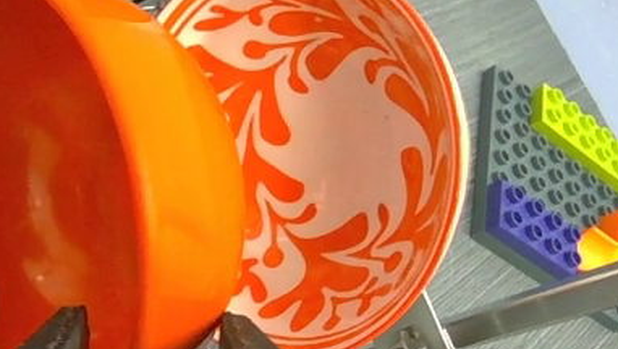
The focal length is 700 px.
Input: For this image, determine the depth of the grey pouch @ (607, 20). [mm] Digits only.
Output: Not in frame.
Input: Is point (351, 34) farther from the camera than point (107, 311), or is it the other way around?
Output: point (351, 34)
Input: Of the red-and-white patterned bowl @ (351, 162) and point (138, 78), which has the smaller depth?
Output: point (138, 78)
